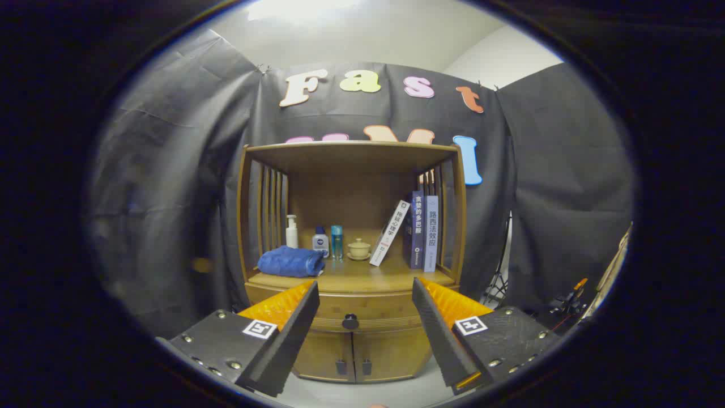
Query: camera to the spot at x=225, y=290 distance pls
Roughly is fine.
Result: 622 millimetres
Query: Where along the depth axis is the countertop seen at x=362, y=272, counting from the camera? Roughly is fine.
Result: 522 millimetres
Query: What's the depth of the spot at x=384, y=279 in this frame? Roughly is fine.
Result: 466 millimetres
Query: Which of the spot at x=401, y=163 or the spot at x=249, y=285 is the shorter distance from the camera?
Result: the spot at x=249, y=285
Query: Camera distance of the spot at x=234, y=234? Roughly is fine.
Result: 684 millimetres
Query: How far into the scene is the spot at x=412, y=251, counting from the camera? Roughly is fine.
Result: 534 millimetres
